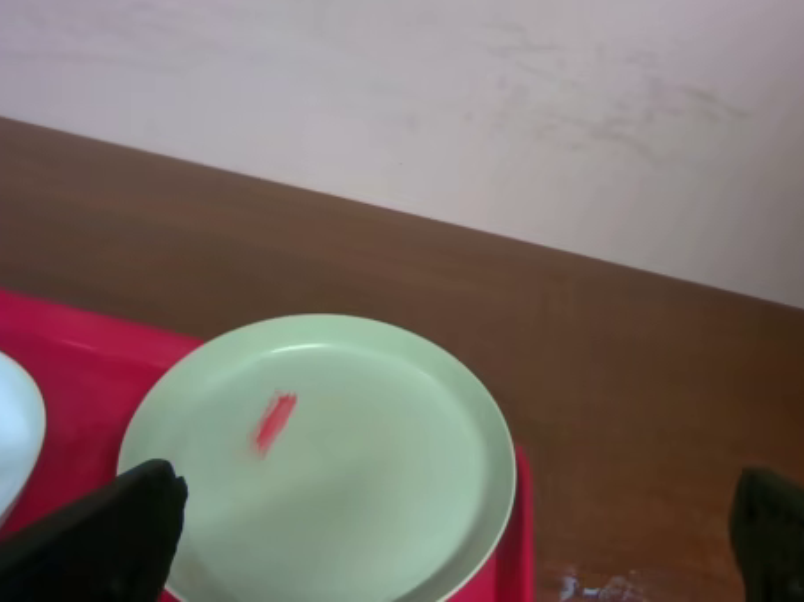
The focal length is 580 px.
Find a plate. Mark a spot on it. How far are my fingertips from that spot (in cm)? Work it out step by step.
Where the fingertips would meet: pixel (452, 492), depth: about 9.5 cm
Plate: pixel (326, 427), depth: about 31.3 cm
Forward = object depth - fingertip depth = 31.3 - 9.5 = 21.8 cm
Right of the fingertips: about -6.9 cm
Down from the fingertips: about 4.5 cm
Distance = sqrt(forward^2 + right^2 + down^2) = sqrt(21.8^2 + (-6.9)^2 + 4.5^2) = 23.3 cm
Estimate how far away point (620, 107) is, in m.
0.562
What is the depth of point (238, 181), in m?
0.602
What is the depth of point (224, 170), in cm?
61.6
